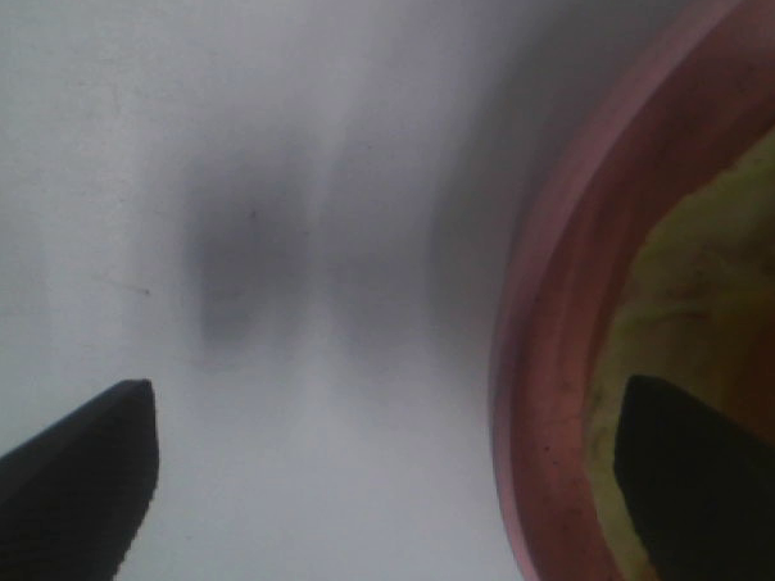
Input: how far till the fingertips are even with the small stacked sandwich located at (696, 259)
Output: About 2.4 cm.
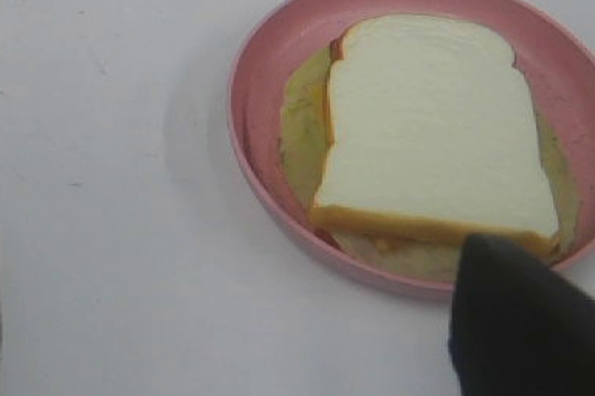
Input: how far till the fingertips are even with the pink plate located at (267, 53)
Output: About 32.6 cm.
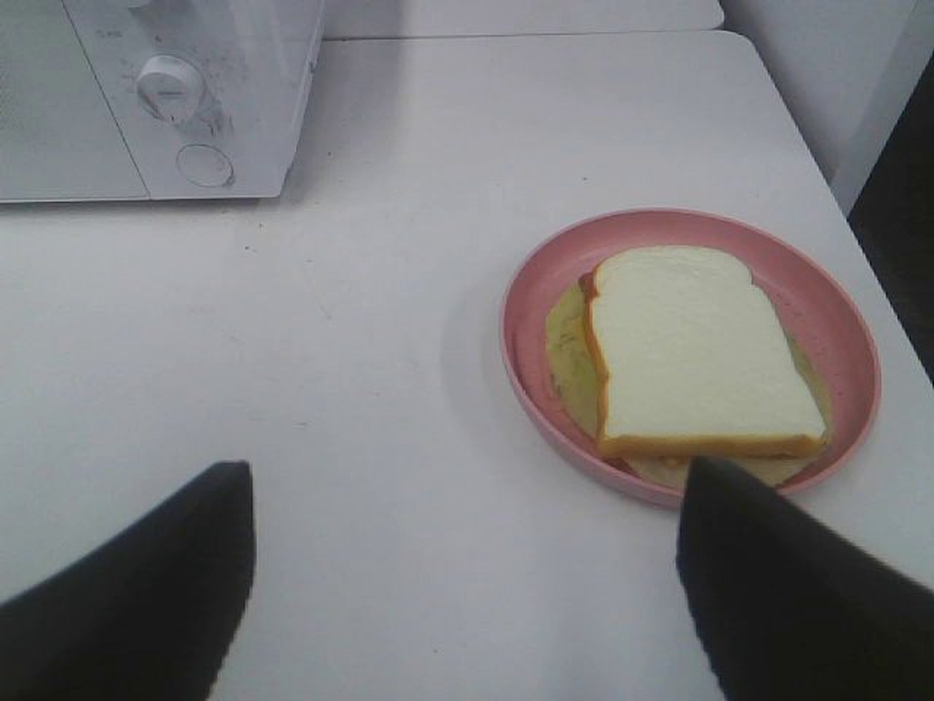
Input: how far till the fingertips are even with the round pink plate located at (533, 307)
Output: About 32.2 cm.
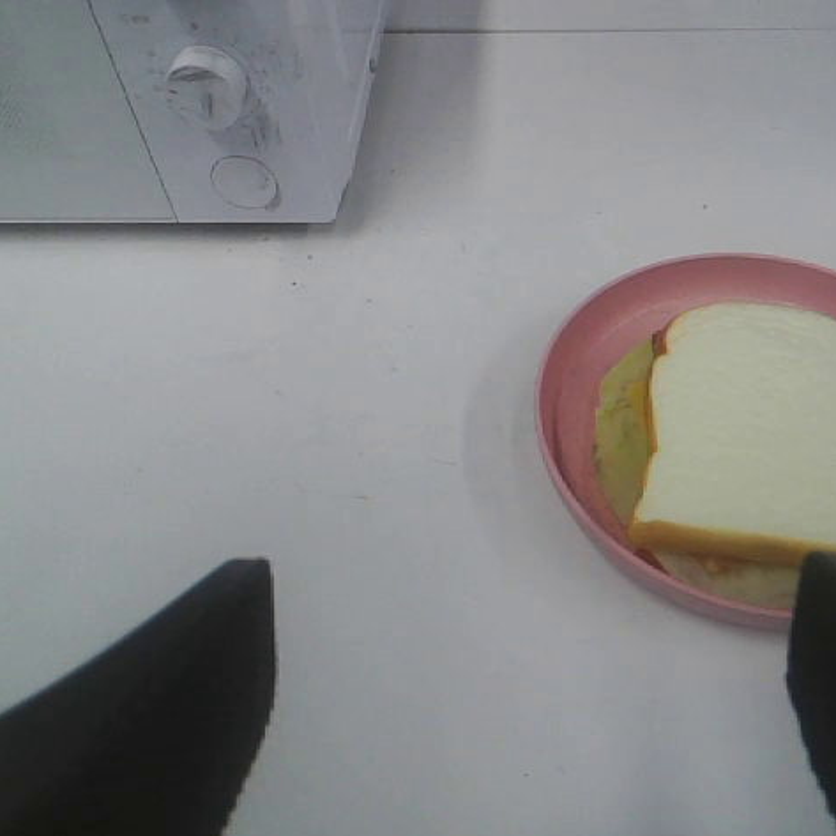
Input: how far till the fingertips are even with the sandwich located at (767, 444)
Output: About 23.4 cm.
